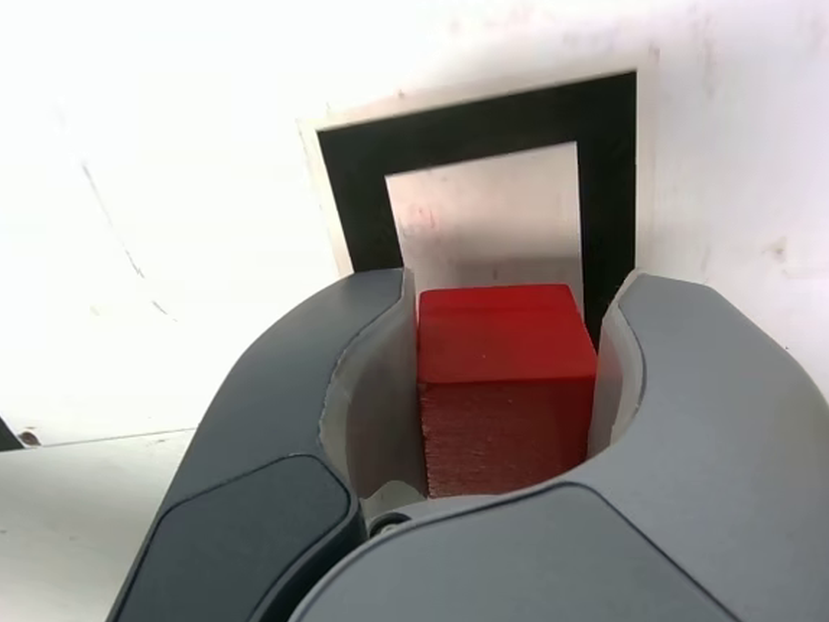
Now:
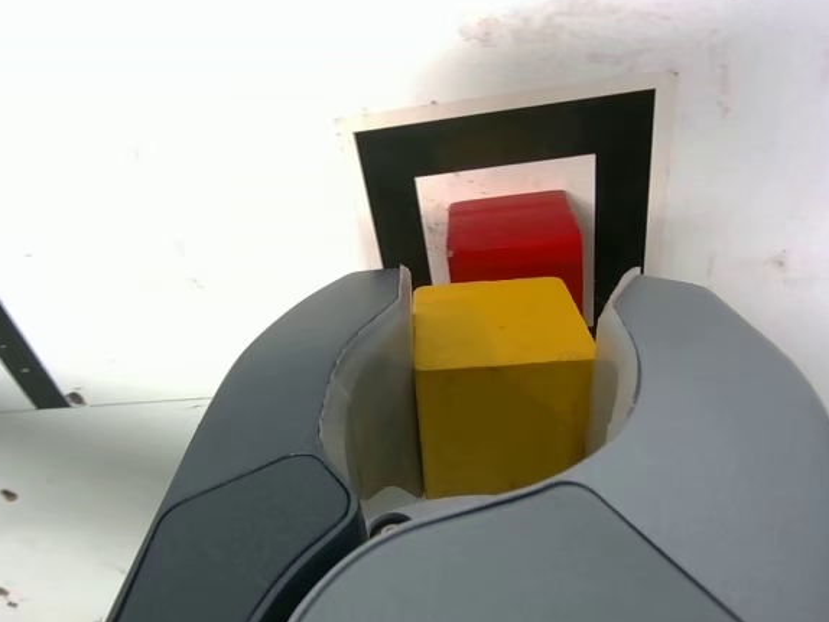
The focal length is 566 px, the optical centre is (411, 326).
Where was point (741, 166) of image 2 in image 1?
[732, 150]
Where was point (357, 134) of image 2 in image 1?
[320, 133]
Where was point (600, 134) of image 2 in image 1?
[580, 122]
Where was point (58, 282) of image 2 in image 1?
[3, 310]
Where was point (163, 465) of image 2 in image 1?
[131, 508]
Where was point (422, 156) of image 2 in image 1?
[391, 153]
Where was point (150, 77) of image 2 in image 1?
[93, 79]
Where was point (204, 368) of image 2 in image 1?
[168, 398]
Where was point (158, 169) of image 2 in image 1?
[106, 181]
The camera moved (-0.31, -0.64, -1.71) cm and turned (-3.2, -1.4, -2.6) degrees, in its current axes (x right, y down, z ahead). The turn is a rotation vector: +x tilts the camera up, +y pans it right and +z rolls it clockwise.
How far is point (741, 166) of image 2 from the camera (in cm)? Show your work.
Match in image 1: (732, 150)
Lens distortion: small
With the camera's turn undone = (732, 150) rotated by (3.2, 1.4, 2.6) degrees = (765, 128)
Shift in y = 128 - 166 = -38 px
Pixels from centre = 128 - 326 = -198 px
Depth = (focal length * move down - pixels from centre * move ahead) / shift = (566 * (-0.64) - (-198) * (-1.71)) / (-38) = (-362.24 - 338.58) / (-38) = -700.82 / (-38) = 18.4 cm
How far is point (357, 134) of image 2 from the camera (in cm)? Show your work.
Match in image 1: (320, 133)
Lens distortion: small
With the camera's turn undone = (320, 133) rotated by (3.2, 1.4, 2.6) degrees = (342, 94)
Shift in y = 94 - 134 = -40 px
Pixels from centre = 94 - 326 = -232 px
Depth = (focal length * move down - pixels from centre * move ahead) / shift = (566 * (-0.64) - (-232) * (-1.71)) / (-40) = (-362.24 - 396.72) / (-40) = -758.96 / (-40) = 19.0 cm
